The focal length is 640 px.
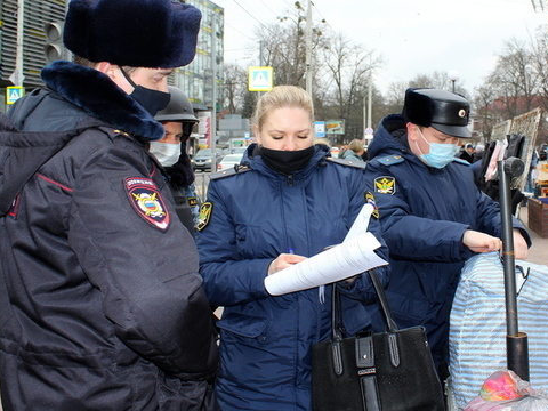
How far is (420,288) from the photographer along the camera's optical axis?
2959mm

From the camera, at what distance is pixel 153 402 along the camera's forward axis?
1637mm

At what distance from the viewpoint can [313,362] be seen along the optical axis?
2216 millimetres

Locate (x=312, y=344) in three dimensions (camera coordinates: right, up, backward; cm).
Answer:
(14, -50, -232)

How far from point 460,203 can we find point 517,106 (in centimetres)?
5729

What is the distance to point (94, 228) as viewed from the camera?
4.84 ft

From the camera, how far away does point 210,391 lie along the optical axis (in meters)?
1.82

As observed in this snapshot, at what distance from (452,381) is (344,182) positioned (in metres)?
0.90

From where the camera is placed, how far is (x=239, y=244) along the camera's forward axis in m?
2.48

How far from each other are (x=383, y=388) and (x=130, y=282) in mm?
1074

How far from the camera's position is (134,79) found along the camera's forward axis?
1.76 meters

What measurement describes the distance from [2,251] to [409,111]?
7.09ft

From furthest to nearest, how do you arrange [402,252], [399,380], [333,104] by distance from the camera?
[333,104] → [402,252] → [399,380]

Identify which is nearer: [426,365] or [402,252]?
[426,365]

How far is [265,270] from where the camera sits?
7.38ft

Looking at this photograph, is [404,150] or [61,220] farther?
[404,150]

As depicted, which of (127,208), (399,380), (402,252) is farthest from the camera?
(402,252)

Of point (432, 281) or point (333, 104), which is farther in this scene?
point (333, 104)

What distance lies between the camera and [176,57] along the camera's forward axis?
1.76m

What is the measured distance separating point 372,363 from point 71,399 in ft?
3.28

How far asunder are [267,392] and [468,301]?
33.3 inches

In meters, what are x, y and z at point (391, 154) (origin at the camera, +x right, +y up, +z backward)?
(0.57, 0.25, -3.14)

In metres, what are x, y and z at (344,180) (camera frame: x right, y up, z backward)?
(0.28, 0.10, -2.54)
